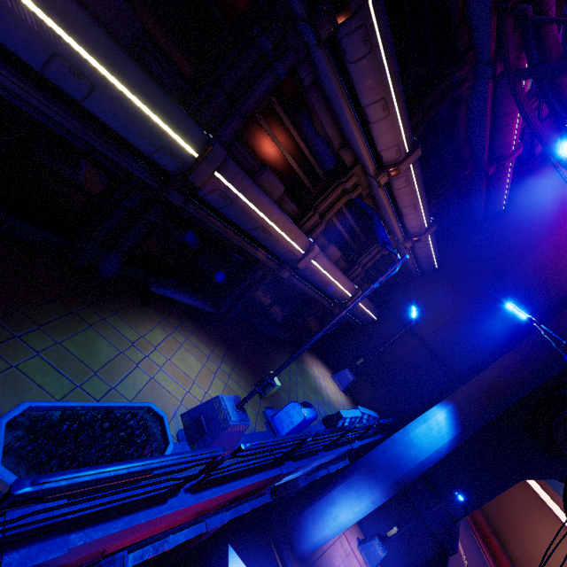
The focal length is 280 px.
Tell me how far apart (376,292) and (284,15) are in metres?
14.8

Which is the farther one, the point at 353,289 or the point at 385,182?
the point at 353,289

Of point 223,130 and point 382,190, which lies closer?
point 223,130

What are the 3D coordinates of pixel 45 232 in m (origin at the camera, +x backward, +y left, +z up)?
(-6.67, 5.60, 1.20)

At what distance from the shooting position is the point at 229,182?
273 inches

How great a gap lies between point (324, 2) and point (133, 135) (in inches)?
181

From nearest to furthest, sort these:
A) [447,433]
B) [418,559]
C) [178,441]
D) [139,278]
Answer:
[178,441], [139,278], [447,433], [418,559]

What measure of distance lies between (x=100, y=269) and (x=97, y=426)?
479 centimetres

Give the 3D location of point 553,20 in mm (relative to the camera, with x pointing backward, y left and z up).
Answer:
(-6578, -6259, 6095)

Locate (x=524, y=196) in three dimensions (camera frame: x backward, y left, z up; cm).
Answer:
(-1597, -1355, 492)

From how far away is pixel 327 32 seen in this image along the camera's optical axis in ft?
19.2

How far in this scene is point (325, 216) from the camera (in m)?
10.6

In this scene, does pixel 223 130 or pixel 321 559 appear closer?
pixel 223 130

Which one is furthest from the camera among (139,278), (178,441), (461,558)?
(461,558)

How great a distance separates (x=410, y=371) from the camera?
16516mm

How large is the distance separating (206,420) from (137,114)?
612 centimetres

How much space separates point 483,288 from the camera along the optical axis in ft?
50.8

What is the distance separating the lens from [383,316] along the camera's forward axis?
58.3 ft

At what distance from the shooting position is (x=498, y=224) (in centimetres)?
1616

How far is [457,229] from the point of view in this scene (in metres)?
17.0

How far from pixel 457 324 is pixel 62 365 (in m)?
17.4

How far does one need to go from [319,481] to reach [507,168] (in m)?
18.7

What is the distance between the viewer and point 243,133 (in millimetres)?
7578
